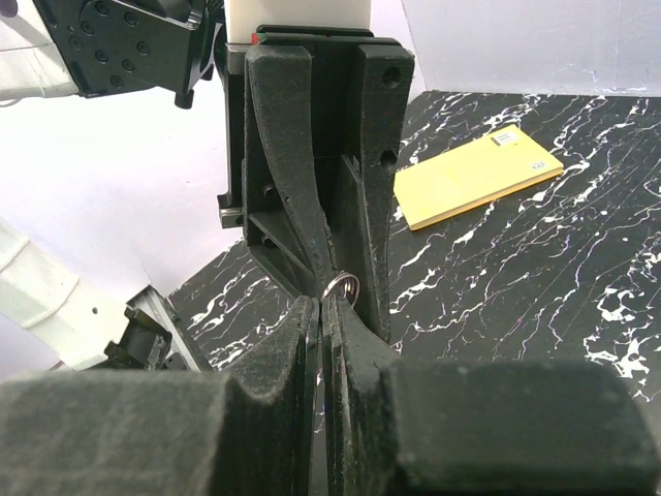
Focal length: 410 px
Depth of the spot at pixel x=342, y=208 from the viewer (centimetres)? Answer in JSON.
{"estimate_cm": 18.3}

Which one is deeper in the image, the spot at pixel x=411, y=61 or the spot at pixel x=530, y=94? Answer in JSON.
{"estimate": "spot at pixel x=530, y=94"}

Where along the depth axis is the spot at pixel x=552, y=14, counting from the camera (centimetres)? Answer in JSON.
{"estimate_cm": 62.9}

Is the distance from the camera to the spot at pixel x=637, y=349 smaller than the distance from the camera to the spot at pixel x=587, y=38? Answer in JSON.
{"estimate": true}

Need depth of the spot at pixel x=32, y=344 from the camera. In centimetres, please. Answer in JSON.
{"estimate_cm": 67.8}

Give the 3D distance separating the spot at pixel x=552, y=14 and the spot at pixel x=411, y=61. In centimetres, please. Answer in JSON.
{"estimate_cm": 64.1}

